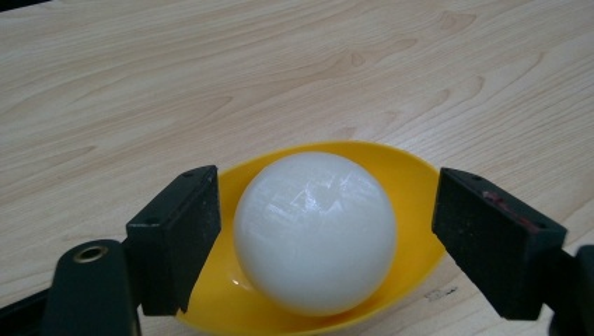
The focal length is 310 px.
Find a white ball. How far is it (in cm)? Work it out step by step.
Location: (314, 238)
Edges: (315, 153), (315, 315)
Span in pixels = 315 − 153 = 162 px
Physical span ≈ 6.3 cm
Depth = focal length × physical span / span in pixels = 310 × 6.3 / 162 = 12.1 cm
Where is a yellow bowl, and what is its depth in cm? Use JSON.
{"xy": [230, 310], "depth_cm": 12.4}
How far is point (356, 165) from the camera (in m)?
0.129
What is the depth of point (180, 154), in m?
0.201
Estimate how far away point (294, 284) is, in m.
0.107
